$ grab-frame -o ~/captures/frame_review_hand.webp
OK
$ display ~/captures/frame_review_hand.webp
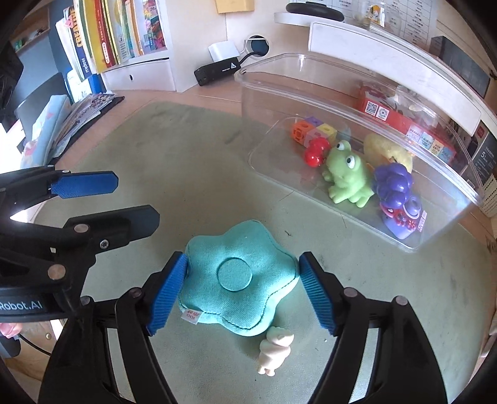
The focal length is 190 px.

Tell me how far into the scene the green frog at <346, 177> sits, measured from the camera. ~14.2 cm
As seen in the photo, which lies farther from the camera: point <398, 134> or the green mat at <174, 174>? The green mat at <174, 174>
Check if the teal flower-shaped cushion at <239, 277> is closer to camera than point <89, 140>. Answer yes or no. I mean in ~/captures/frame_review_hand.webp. Yes
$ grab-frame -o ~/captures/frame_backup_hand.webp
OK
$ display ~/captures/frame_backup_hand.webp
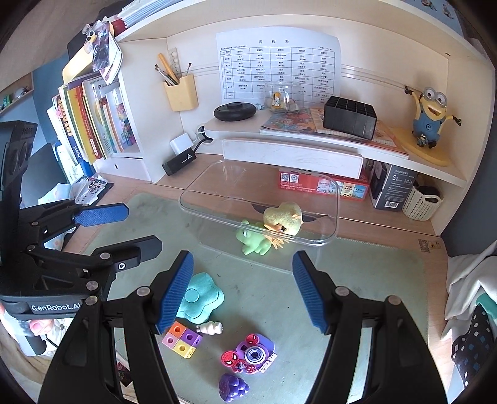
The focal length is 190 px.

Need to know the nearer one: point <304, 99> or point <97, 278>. Point <97, 278>
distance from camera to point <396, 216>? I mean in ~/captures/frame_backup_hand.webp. ~33.4 cm
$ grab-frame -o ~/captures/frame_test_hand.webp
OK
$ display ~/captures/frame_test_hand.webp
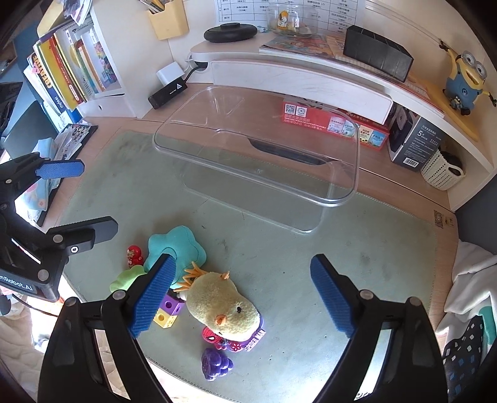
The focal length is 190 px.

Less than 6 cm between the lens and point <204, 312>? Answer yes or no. No
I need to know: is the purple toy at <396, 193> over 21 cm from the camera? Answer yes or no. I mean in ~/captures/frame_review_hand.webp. No
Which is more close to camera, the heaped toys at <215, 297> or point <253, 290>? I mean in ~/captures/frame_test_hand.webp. The heaped toys at <215, 297>
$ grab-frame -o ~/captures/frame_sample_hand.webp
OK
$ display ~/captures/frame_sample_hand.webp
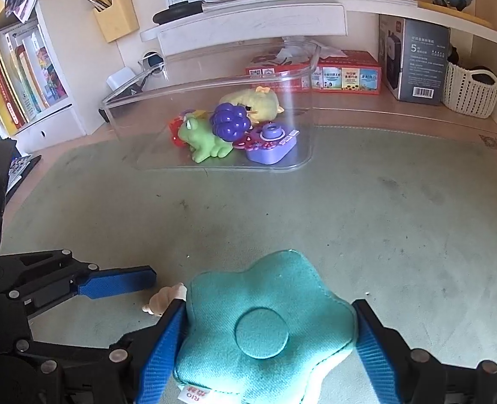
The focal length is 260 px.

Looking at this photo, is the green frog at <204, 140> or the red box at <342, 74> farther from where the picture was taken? The red box
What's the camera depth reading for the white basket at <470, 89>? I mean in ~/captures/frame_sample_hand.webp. ~26.0 cm
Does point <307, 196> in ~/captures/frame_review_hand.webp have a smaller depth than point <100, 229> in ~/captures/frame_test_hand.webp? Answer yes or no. No
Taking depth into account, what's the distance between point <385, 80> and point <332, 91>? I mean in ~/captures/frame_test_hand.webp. ~7.3 cm
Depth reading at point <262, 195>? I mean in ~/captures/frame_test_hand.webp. ~26.7 cm
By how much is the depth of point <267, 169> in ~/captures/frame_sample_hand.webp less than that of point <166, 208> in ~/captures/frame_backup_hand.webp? 16.2 cm
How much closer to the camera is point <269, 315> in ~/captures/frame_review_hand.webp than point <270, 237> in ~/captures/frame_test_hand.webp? 13.9 cm
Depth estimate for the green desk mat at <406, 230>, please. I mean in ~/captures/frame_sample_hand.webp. ~17.6 cm
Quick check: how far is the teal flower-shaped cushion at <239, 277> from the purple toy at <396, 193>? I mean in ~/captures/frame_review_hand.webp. ~12.9 cm
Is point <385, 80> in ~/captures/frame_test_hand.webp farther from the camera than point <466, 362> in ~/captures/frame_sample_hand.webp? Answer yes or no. Yes
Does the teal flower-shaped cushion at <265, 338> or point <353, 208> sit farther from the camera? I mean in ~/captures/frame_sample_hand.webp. Point <353, 208>
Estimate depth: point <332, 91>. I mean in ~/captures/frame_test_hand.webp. ~17.8 cm
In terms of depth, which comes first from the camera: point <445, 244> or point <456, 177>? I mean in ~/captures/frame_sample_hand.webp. Point <445, 244>
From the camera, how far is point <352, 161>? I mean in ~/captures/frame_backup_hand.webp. ~25.3 cm
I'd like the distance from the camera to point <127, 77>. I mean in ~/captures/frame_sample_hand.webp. ~50.1 cm
